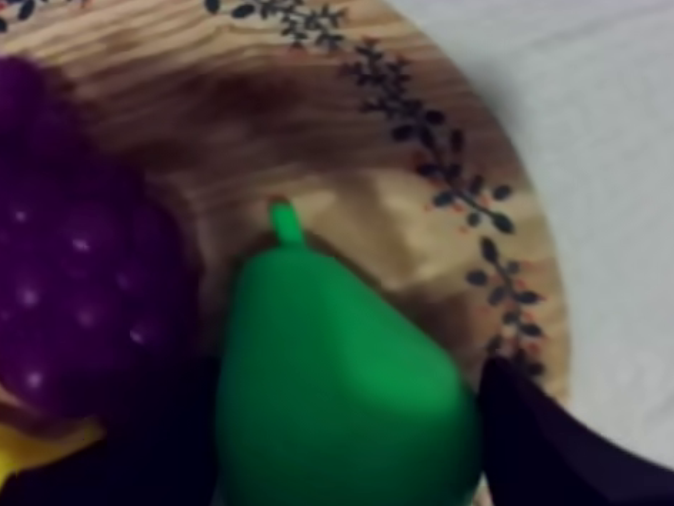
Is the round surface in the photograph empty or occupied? Occupied
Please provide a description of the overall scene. A green toy pear and a bunch of purple toy grapes rest on a round wooden board decorated with a leafy border, and part of a yellow object appears at the lower left. Dark shapes, apparently the gripper's fingers, are positioned on either side of the pear. The board lies on a pale surface.
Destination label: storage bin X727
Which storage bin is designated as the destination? The designated destination is storage bin X727.
Camera-to-purple grapes at pixel (36,226) range? 0.110 m.
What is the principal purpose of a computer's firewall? A firewall monitors and filters network traffic in order to block unauthorized access.
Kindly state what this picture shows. The picture shows a close view of a green toy pear beside purple toy grapes on a decorated round wooden board.
